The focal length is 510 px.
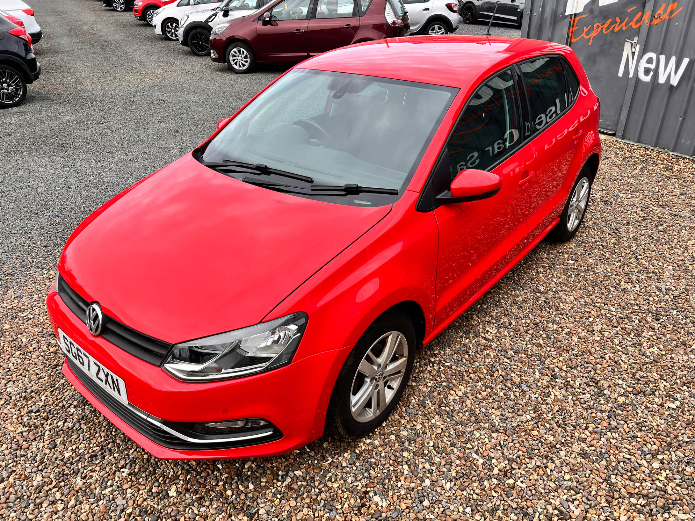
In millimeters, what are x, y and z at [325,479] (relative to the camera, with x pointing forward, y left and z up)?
(2562, 108, -1097)

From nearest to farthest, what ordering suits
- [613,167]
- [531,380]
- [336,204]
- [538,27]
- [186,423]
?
[186,423] → [336,204] → [531,380] → [613,167] → [538,27]

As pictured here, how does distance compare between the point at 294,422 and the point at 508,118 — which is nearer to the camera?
the point at 294,422

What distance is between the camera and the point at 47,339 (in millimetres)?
3486

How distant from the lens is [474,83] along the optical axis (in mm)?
3043

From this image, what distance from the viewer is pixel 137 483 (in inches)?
99.3

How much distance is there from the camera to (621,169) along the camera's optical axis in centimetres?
656

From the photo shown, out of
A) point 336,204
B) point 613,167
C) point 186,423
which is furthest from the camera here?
point 613,167

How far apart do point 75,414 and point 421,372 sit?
2056 millimetres

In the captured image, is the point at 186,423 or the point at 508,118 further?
the point at 508,118

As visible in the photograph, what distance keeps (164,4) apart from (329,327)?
1786 centimetres

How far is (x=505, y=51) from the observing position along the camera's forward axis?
138 inches

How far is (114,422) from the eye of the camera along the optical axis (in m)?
2.42

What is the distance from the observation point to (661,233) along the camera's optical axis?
500cm

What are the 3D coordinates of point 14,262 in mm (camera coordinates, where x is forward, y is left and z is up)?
(4422, 2879, -14)

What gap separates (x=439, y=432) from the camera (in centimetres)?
283

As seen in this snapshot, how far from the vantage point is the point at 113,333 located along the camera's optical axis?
2.30m

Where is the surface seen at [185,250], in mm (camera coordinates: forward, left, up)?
(2486, 785, 48)

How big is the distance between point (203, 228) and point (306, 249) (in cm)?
60

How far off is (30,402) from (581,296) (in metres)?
3.88

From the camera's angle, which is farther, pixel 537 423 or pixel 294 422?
pixel 537 423

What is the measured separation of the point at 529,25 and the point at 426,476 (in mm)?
8124

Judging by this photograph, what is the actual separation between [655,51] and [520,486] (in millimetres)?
6586
